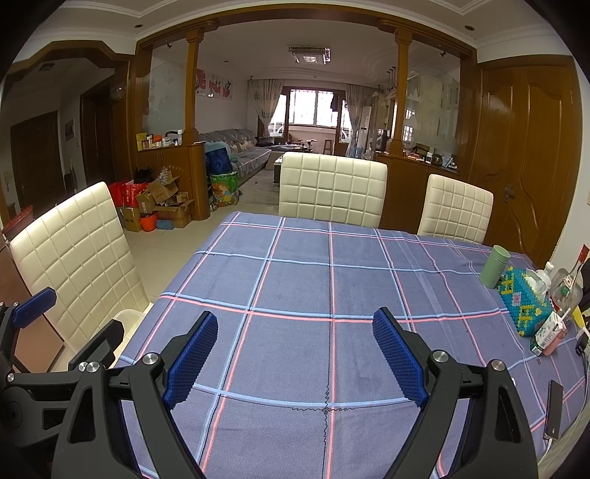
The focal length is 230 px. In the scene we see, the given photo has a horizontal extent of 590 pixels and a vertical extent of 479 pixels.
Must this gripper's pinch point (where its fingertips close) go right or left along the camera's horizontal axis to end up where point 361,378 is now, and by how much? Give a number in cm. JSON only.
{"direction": "right", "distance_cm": 9.8}

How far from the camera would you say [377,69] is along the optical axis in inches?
123.44

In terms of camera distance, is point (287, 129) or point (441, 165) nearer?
point (441, 165)

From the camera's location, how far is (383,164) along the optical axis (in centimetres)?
74.3

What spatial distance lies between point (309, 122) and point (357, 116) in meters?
1.258

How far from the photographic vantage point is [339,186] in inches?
31.43

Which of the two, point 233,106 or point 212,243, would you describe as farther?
point 233,106

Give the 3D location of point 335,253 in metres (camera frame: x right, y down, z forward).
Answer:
(0.105, 0.007, 0.579)

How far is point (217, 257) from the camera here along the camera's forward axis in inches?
20.97

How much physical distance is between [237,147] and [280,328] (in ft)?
15.345

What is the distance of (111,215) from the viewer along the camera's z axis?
1.730 feet

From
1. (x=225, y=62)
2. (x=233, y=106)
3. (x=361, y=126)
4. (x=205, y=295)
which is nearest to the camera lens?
(x=205, y=295)

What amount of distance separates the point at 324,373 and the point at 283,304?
159 millimetres

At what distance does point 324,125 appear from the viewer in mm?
5080

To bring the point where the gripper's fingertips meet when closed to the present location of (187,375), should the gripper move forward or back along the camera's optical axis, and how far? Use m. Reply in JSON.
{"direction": "back", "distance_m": 0.051}

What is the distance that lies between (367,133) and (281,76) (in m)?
2.592

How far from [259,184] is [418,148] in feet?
8.230

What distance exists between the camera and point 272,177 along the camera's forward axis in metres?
3.960

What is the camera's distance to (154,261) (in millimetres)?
1708

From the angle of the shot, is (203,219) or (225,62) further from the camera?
(225,62)

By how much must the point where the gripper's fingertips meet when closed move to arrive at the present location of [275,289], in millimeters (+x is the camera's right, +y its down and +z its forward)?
(-40, 41, 325)

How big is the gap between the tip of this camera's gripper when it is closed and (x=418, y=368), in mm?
76

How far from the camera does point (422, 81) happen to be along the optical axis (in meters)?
1.803

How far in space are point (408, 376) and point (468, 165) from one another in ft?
7.884

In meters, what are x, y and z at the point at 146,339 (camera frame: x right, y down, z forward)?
(-0.257, 0.153, 0.310)

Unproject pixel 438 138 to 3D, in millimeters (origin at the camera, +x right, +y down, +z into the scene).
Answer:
(1641, -1281, 1961)

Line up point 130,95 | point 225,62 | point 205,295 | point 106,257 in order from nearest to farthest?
point 205,295
point 106,257
point 130,95
point 225,62
